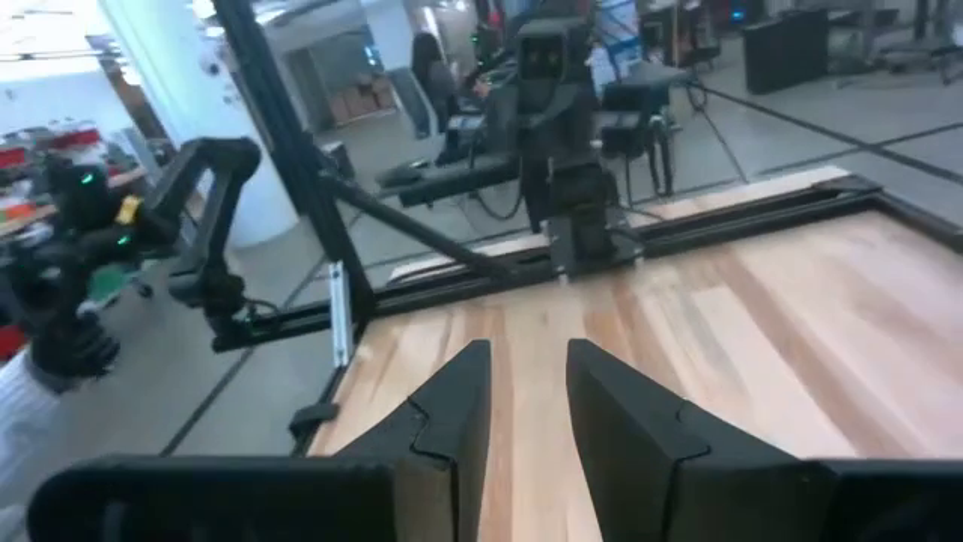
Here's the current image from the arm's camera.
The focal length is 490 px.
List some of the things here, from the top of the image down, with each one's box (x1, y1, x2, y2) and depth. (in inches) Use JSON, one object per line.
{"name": "white pillar", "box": [99, 0, 298, 247], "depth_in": 145.0}
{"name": "cardboard box", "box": [330, 93, 351, 125], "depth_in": 183.7}

